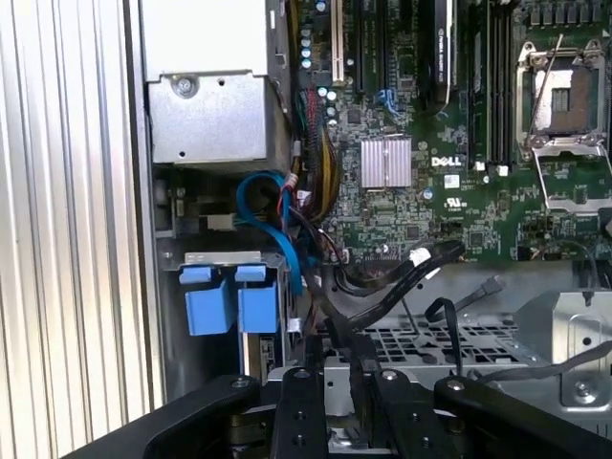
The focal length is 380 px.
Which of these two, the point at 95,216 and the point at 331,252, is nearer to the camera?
the point at 331,252

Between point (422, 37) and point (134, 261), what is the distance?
13.15 inches

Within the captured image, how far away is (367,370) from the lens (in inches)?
4.85

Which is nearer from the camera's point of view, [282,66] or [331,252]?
[282,66]

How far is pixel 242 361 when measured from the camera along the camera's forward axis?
0.231 meters

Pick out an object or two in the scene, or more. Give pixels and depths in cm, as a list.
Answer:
- silver-grey rectangular hard drive [227, 308]: 22.2 cm

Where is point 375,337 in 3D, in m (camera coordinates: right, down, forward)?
(0.061, 0.091, 0.335)

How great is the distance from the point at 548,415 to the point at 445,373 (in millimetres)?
199

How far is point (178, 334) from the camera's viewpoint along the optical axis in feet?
0.800

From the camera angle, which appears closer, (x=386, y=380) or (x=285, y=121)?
(x=386, y=380)

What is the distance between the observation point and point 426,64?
285 mm

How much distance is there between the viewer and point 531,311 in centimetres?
29.3

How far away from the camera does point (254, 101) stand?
19.8 centimetres

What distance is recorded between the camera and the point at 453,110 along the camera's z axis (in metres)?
0.331

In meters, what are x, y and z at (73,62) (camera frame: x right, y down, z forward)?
(-0.228, -0.167, 0.364)

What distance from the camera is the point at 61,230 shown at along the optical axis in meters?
0.377

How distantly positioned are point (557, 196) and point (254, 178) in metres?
0.269

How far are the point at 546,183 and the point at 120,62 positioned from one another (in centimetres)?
41.4
